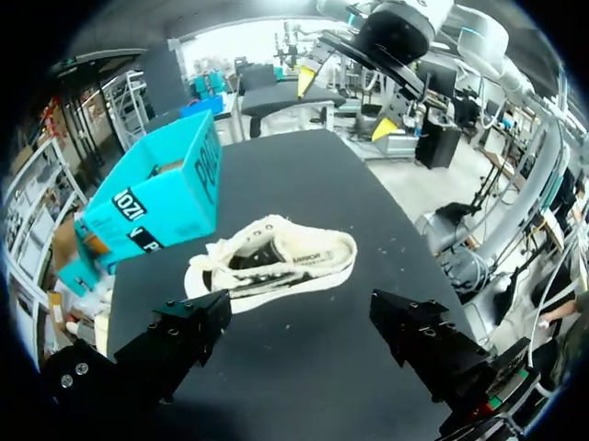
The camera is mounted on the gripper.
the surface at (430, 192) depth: 1529 mm
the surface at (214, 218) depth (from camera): 376 mm
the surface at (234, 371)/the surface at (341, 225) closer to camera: the surface at (234, 371)
